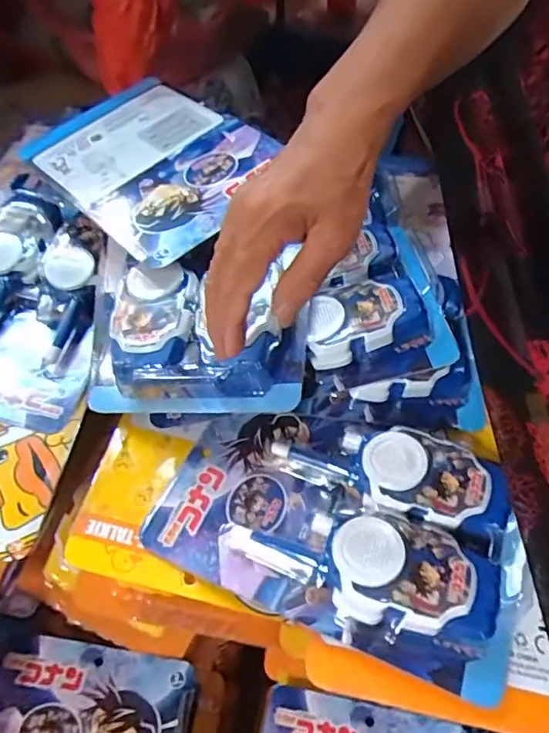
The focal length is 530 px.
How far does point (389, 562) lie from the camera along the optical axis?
1.102 ft

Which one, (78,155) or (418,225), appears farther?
(418,225)

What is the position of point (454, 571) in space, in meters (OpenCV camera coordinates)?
(0.112, 0.127, 0.332)

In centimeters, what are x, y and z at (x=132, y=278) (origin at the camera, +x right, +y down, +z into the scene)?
(-11.9, -7.4, 44.7)

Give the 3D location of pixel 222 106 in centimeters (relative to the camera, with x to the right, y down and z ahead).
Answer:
(-9.9, -49.5, 101.9)

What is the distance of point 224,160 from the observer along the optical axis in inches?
18.80

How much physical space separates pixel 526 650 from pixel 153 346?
0.322 metres

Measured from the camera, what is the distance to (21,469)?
1.362ft

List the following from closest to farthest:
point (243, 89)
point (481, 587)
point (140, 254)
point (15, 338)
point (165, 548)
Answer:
point (481, 587) → point (165, 548) → point (140, 254) → point (15, 338) → point (243, 89)

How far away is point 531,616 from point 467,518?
0.237 ft

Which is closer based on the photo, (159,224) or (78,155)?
(159,224)

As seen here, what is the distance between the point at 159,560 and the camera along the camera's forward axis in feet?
1.190

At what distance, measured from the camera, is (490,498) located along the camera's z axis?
1.193ft

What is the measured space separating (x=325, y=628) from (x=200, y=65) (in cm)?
96.0

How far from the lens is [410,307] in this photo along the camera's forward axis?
40.6 cm

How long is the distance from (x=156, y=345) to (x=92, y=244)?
179mm

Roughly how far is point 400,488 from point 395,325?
121 millimetres

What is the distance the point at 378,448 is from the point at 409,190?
0.352 metres

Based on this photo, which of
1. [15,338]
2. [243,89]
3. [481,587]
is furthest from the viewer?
[243,89]

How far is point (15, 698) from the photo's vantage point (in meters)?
0.446

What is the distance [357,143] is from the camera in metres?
0.287

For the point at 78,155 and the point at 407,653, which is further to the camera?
the point at 78,155

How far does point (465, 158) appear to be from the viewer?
487mm
